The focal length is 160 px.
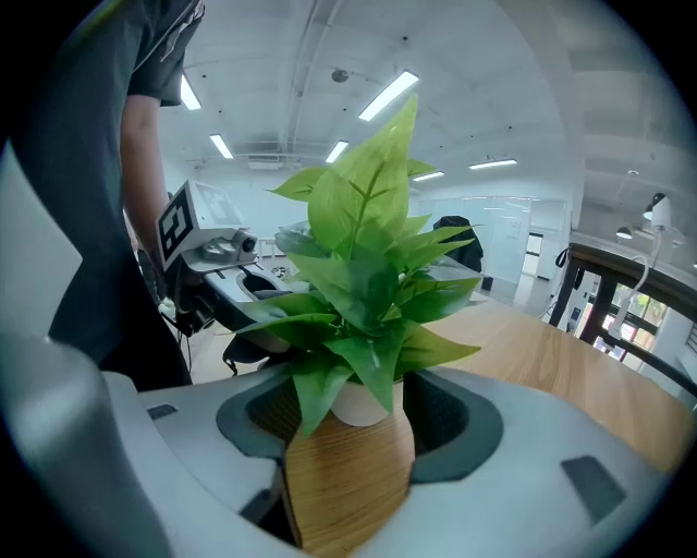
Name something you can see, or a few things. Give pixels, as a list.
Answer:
- wood-patterned pot (362, 407)

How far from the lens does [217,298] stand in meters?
0.12

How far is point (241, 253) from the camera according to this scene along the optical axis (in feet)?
0.54

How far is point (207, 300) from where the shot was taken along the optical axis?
0.12 meters

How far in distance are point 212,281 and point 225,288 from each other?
1.3cm

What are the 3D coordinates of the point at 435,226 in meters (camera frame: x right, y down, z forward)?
(0.913, -0.605, 1.645)

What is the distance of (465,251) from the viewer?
4.638 ft

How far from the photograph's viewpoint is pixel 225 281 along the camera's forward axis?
131 millimetres

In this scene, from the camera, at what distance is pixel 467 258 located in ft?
4.67

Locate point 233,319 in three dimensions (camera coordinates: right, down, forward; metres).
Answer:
(-0.102, 0.034, 0.121)

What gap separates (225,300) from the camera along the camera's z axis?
0.12 metres

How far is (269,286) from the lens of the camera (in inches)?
7.54
